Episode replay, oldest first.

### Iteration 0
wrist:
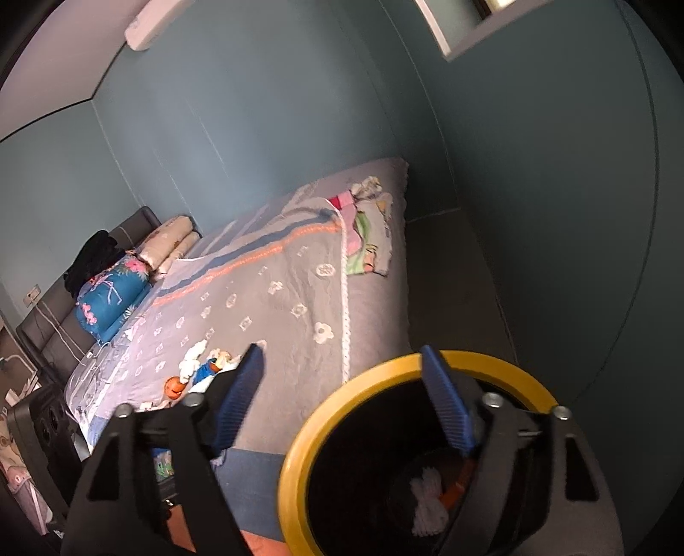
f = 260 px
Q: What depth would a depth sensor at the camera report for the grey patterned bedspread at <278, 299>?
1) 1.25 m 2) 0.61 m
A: 2) 0.61 m
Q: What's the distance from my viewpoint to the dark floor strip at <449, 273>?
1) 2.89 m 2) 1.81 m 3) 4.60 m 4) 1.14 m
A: 4) 1.14 m

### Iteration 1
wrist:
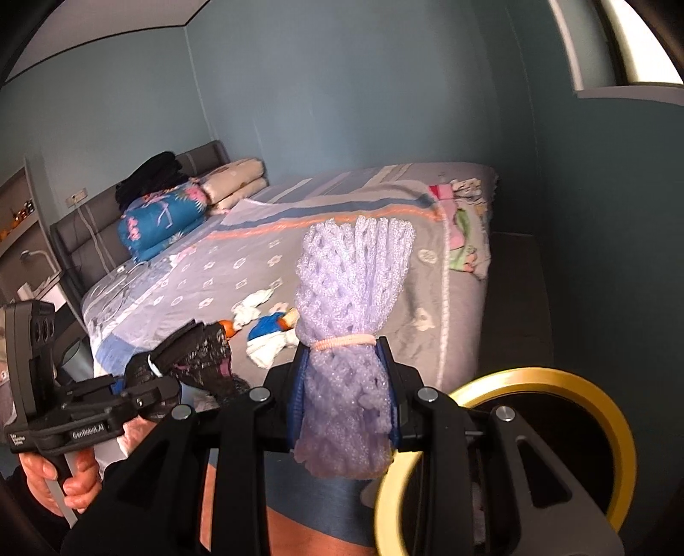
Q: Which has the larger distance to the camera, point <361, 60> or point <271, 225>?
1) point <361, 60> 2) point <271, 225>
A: 1) point <361, 60>
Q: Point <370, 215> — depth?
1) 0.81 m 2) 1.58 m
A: 1) 0.81 m
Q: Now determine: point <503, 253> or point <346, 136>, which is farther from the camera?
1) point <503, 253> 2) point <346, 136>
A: 2) point <346, 136>
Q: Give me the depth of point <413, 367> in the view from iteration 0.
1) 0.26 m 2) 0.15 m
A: 1) 0.26 m
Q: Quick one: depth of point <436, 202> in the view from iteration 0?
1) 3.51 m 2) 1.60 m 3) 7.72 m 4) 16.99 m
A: 2) 1.60 m
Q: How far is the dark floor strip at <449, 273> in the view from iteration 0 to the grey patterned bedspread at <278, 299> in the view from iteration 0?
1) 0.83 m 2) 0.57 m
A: 1) 0.83 m
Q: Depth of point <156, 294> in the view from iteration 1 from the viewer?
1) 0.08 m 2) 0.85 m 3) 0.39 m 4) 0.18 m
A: 2) 0.85 m
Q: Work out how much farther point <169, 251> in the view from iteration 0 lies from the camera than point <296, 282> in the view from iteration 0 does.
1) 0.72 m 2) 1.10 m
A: 2) 1.10 m
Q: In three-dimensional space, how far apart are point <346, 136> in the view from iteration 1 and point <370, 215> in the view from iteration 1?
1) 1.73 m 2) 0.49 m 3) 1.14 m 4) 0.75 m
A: 3) 1.14 m
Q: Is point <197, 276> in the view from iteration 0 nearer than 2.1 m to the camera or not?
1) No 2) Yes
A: 2) Yes
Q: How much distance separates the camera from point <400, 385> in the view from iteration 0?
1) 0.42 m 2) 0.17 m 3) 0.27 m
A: 3) 0.27 m
